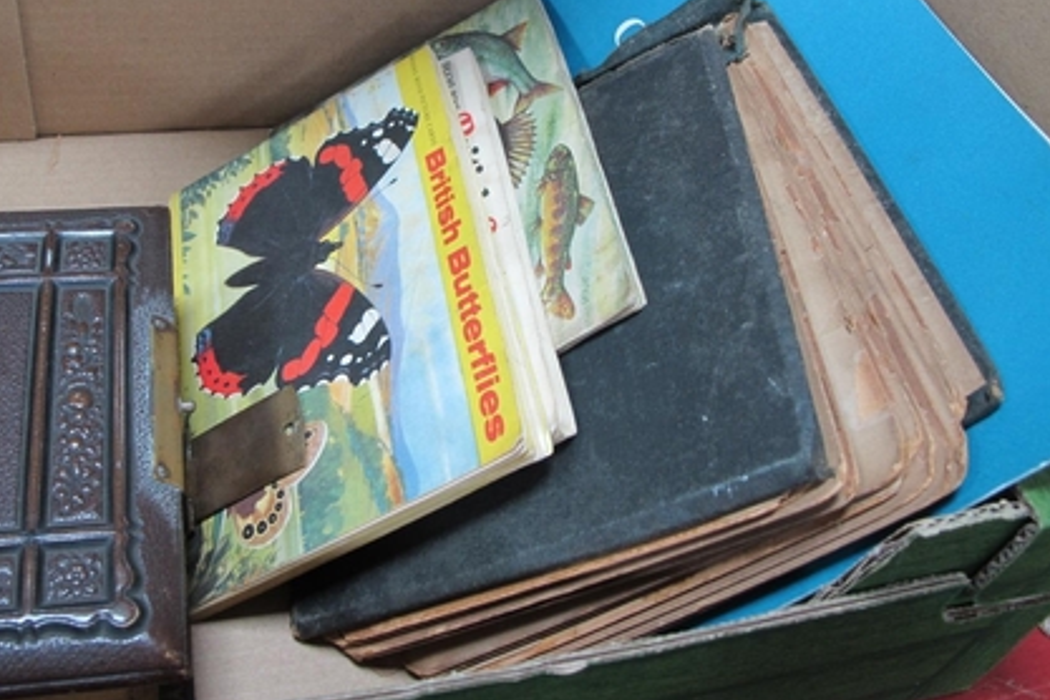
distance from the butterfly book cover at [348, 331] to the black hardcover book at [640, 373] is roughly 0.157 m
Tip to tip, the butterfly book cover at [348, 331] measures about 0.233 m.
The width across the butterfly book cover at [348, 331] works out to 0.159 m.
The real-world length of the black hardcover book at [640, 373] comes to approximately 0.302 m.
